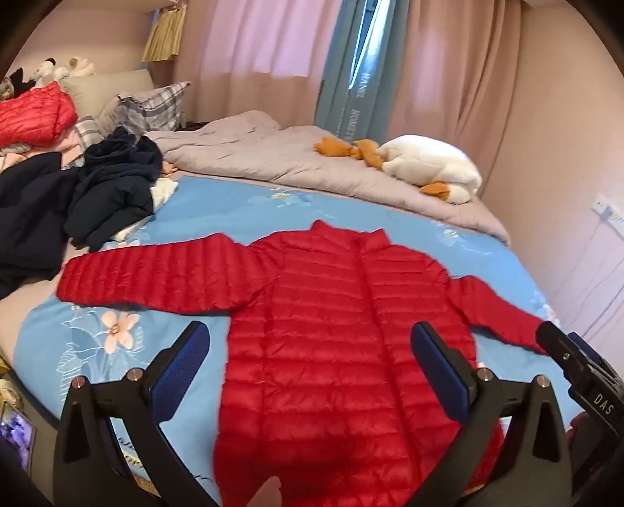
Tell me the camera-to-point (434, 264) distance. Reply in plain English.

Looks like 0.497 m.

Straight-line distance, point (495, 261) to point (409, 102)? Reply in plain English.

Approximately 1.084 m.

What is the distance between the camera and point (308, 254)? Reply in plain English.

About 0.465 m.

